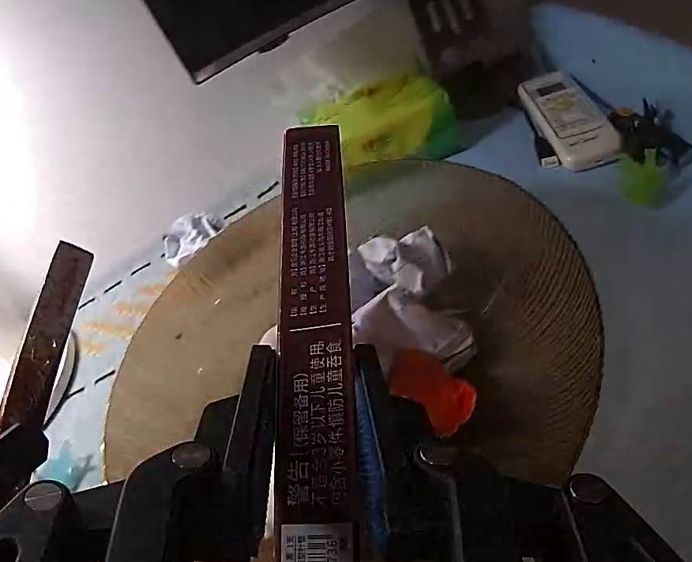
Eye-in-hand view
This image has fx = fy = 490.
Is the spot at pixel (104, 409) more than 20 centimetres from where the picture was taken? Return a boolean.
True
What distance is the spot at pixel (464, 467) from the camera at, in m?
~0.079 metres
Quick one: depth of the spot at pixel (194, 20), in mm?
~279 millimetres
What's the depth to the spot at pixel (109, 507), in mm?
~71 millimetres
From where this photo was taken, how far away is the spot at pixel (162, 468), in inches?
~3.0 inches
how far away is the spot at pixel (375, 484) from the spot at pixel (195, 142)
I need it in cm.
~42.1 centimetres
